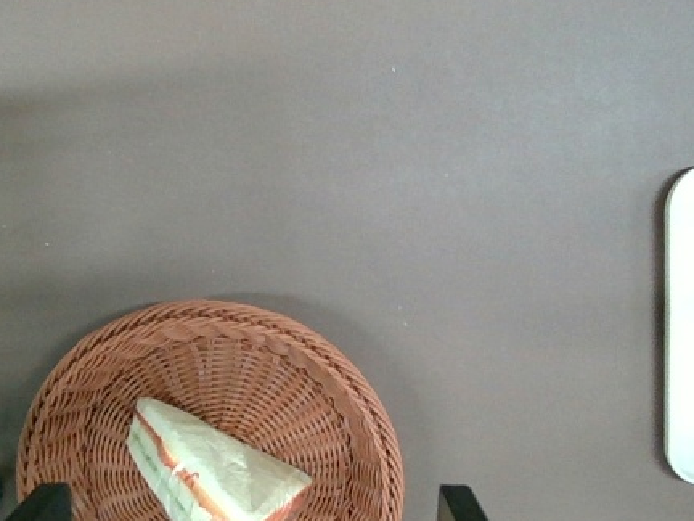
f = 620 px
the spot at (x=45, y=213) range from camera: 19 in.
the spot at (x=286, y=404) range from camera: 19 in.
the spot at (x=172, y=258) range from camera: 19 in.
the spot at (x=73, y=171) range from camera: 19 in.
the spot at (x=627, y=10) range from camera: 19 in.
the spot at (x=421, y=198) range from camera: 20 in.
